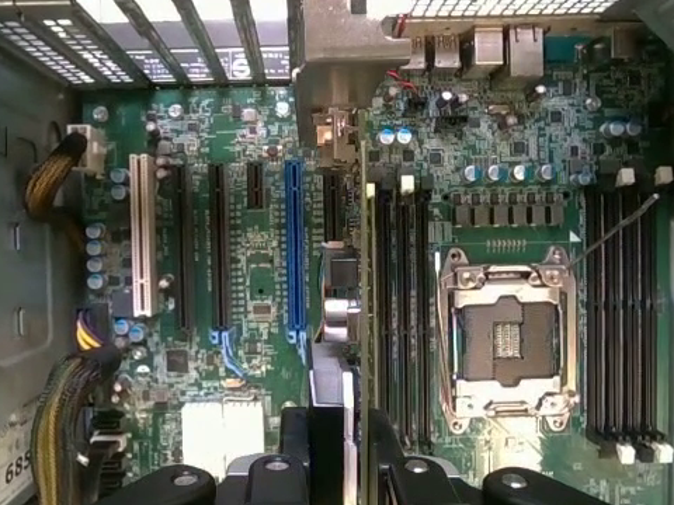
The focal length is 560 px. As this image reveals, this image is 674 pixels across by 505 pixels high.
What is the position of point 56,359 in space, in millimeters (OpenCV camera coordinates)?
(-142, 54, 270)

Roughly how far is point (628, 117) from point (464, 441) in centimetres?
19.9

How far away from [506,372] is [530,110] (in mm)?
143

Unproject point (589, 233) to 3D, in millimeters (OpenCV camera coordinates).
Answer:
(136, -10, 311)

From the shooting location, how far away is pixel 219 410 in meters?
0.30

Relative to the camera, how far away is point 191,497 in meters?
0.10

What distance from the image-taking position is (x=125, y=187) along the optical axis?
0.29 metres

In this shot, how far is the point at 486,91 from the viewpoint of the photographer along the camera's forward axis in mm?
306

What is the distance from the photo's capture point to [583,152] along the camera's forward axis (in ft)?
1.02

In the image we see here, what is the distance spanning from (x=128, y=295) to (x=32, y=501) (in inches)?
4.24

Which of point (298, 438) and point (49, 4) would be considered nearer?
point (298, 438)

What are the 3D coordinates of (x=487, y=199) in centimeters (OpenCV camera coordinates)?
(8.1, -2.9, 30.8)

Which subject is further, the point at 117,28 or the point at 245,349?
the point at 245,349

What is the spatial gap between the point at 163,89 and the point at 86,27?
8.4cm

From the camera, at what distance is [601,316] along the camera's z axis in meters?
0.31

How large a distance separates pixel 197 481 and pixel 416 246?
21.6 cm

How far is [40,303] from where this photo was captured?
0.26 meters

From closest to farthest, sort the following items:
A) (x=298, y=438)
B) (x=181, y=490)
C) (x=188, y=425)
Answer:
(x=181, y=490) → (x=298, y=438) → (x=188, y=425)

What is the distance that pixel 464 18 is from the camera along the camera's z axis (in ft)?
0.88

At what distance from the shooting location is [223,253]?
29.7 cm

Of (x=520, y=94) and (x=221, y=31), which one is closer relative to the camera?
(x=221, y=31)

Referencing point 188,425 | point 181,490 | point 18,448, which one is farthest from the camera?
point 188,425

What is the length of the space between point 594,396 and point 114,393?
261 mm
